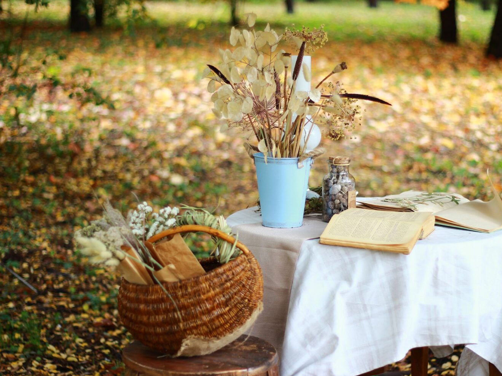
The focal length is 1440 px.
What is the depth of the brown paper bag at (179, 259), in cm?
394.7
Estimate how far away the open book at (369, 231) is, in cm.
405.1
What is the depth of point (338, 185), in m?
4.26
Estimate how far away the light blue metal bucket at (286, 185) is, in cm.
417.2
